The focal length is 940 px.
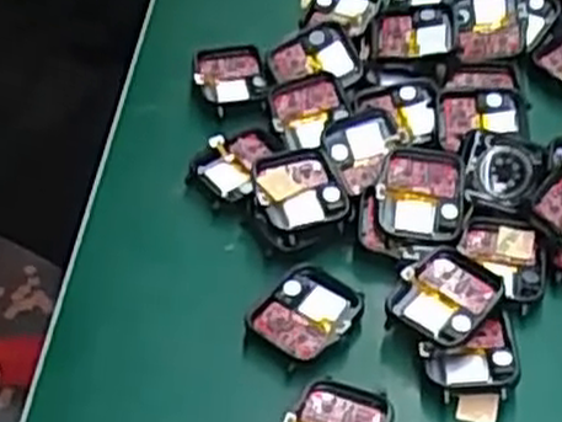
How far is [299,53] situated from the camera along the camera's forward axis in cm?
48.2

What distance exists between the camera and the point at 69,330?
1.313 ft

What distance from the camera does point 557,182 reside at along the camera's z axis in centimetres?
41.4

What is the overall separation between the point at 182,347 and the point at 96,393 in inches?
1.59

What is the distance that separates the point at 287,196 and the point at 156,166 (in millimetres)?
71

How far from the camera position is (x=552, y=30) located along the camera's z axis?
0.49 meters

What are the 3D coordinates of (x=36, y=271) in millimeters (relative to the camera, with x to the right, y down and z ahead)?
(-336, 85, 1298)

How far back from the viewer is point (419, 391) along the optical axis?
0.37 metres

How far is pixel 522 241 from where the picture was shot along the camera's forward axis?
0.41m

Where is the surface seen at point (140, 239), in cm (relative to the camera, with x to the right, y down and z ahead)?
(-6.4, 1.3, 43.0)

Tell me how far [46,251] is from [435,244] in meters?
0.54

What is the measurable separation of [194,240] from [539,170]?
15.7 cm

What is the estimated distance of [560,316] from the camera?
1.285 ft

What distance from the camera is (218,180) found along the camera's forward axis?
0.44 m

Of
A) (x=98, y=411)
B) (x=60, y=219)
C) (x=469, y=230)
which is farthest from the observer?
(x=60, y=219)

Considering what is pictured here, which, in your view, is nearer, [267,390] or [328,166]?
[267,390]

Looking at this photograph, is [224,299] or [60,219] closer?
[224,299]

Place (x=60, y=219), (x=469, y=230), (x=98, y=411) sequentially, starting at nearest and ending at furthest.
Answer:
(x=98, y=411) < (x=469, y=230) < (x=60, y=219)

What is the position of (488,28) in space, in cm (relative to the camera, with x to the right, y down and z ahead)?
(10.8, -9.3, 49.5)

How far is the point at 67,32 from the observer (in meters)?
0.84

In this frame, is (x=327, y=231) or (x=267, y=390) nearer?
(x=267, y=390)

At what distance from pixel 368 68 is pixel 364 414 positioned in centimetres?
19.4
